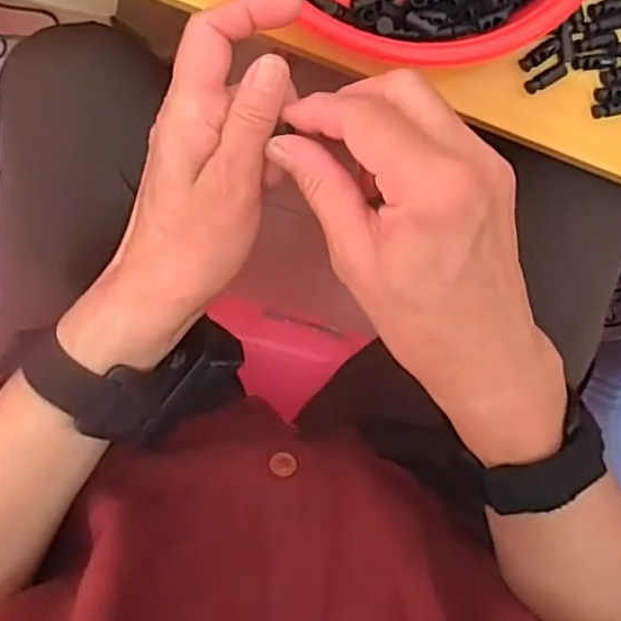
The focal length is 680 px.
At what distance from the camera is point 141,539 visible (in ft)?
0.978

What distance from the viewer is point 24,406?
0.956 ft

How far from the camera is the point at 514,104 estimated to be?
1.235ft

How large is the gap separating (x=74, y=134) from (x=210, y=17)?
0.629 ft

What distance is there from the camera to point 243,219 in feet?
0.891

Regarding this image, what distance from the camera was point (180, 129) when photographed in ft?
0.850

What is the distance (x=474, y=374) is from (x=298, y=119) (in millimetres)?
118

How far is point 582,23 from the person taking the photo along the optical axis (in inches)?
14.53

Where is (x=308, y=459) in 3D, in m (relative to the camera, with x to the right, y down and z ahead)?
(-0.001, 0.070, 0.355)

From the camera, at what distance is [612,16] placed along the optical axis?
0.369m

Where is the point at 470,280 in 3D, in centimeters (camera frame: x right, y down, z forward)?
(5.6, -1.2, 23.8)

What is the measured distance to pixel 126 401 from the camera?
0.302m

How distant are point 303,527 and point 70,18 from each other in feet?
1.691

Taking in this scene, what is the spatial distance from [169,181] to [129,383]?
0.299 ft

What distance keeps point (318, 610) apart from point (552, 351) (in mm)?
143

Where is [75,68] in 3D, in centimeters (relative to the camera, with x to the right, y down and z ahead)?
(-14.9, -15.4, 40.7)

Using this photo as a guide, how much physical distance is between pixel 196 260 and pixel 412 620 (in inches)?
6.26

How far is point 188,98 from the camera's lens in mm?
261
